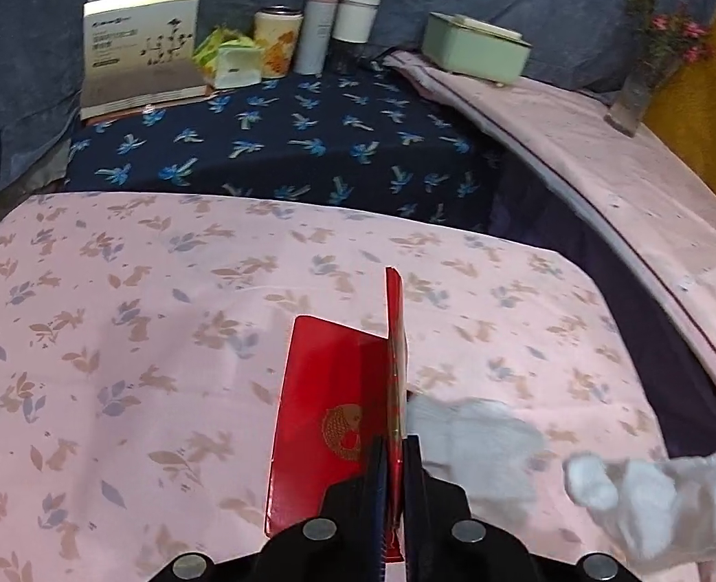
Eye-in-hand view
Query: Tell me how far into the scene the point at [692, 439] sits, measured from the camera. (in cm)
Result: about 49.1 cm
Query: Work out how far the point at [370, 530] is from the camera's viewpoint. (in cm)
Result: about 7.7 cm
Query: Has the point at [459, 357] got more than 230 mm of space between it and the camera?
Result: yes
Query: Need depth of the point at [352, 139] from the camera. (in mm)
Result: about 604 mm
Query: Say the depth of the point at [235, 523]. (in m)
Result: about 0.200 m
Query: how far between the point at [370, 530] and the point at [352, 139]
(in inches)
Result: about 23.4 in
